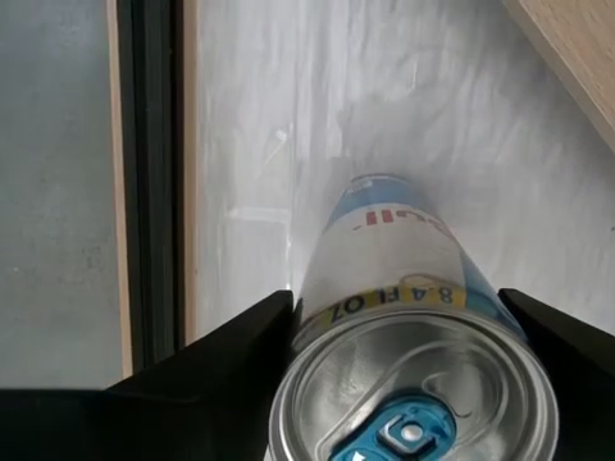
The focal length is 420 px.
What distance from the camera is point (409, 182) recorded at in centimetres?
19.0

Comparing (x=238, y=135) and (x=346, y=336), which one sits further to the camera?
(x=238, y=135)

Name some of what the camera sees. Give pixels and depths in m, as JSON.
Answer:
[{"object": "pale blue-and-white beverage can", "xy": [405, 339], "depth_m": 0.069}]

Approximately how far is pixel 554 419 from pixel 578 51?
0.403 feet

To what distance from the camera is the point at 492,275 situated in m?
0.195

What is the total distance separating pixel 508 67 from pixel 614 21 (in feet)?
0.157

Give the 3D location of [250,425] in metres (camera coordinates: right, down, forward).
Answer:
(-0.010, 0.035, 0.075)

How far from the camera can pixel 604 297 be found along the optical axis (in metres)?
0.186

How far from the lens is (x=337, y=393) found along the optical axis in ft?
0.239

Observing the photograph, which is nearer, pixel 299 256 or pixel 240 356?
pixel 240 356

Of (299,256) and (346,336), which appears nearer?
(346,336)

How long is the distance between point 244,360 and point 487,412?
0.044m

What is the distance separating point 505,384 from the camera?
0.068 m

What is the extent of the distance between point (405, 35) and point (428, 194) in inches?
2.80

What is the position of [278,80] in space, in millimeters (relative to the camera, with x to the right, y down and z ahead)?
(-13, -69, 194)

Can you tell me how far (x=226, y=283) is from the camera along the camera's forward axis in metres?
0.222

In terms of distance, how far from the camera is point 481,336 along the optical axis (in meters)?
0.067

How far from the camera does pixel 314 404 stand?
7.4 centimetres
